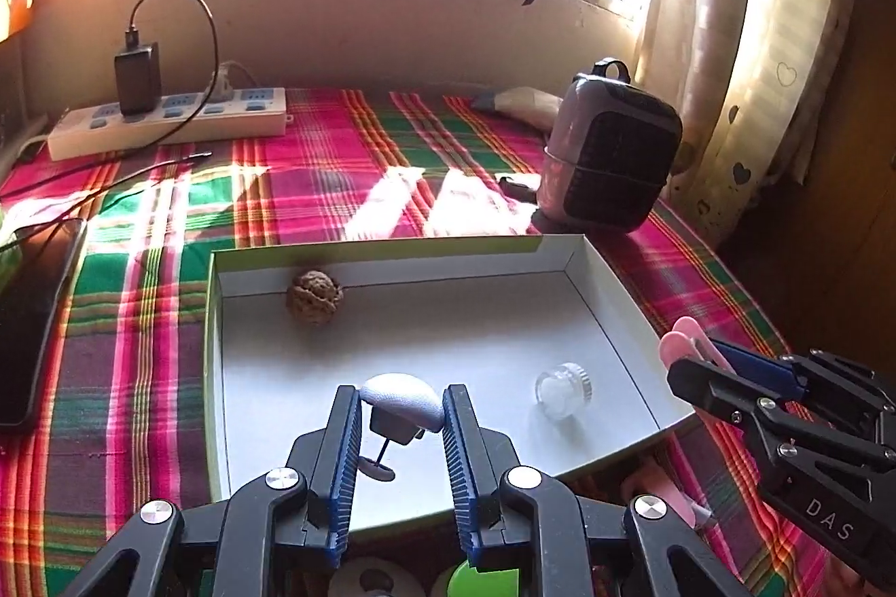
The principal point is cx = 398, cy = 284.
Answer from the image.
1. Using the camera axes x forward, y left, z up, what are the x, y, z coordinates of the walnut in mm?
(205, 42, -3)
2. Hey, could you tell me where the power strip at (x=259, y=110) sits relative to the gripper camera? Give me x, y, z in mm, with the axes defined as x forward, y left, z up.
(351, 132, 169)
